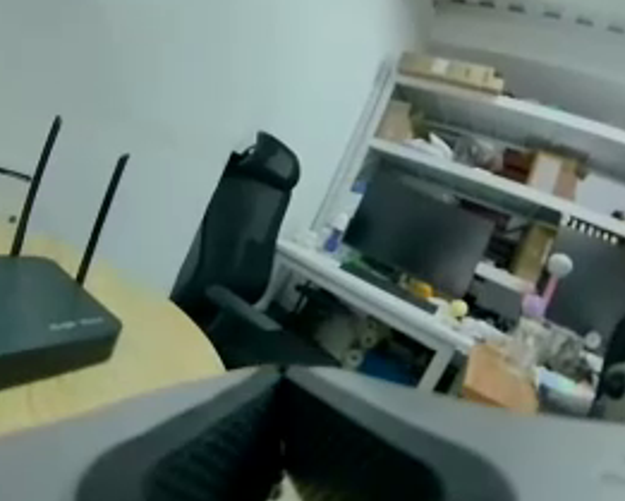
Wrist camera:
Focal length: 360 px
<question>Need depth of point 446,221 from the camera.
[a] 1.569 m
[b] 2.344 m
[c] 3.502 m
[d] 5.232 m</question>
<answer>[a]</answer>
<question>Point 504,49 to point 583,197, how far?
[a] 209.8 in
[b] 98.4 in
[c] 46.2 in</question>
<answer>[c]</answer>
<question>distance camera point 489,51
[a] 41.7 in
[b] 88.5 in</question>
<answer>[b]</answer>
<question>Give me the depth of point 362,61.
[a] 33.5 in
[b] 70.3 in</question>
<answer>[b]</answer>
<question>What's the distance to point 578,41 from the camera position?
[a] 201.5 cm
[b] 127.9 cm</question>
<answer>[a]</answer>
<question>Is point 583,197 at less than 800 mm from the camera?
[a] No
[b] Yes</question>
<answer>[a]</answer>
